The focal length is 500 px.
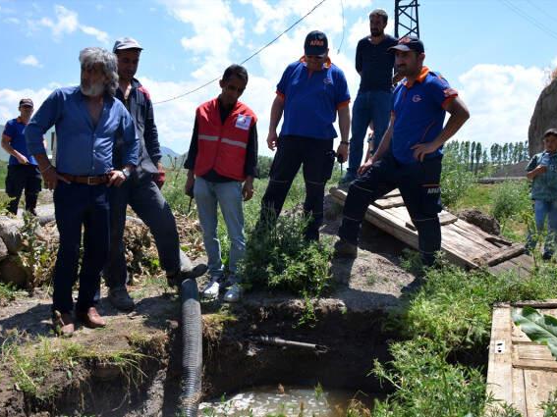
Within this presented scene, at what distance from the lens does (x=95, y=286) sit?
3.96 meters

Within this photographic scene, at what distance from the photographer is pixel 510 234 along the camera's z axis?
25.0ft

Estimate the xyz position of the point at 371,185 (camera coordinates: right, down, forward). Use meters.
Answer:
(0.89, -0.22, 4.81)

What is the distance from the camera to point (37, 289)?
4889mm

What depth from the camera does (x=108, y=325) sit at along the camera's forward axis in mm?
3966

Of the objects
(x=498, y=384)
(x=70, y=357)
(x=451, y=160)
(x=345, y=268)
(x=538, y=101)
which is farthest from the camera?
(x=538, y=101)

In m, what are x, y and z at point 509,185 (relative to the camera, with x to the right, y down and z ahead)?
(4.69, -0.46, 10.18)

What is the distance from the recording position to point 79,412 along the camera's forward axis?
3.39 metres

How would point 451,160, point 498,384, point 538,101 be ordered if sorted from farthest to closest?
point 538,101 → point 451,160 → point 498,384

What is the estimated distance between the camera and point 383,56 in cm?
606

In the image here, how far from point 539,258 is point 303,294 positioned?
2326mm

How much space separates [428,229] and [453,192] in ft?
13.5

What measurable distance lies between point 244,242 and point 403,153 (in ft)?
5.51

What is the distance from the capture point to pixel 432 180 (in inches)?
180

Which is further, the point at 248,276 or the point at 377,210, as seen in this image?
the point at 377,210

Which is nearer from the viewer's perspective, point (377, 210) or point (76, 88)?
point (76, 88)

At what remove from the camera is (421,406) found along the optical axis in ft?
8.79

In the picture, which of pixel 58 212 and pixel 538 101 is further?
pixel 538 101

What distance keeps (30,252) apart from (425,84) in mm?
4000

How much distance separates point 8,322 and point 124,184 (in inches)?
55.8

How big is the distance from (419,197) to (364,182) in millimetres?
539

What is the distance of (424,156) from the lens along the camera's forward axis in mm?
4498

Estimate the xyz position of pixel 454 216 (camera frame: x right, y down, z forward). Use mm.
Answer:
(2248, 100, 6414)
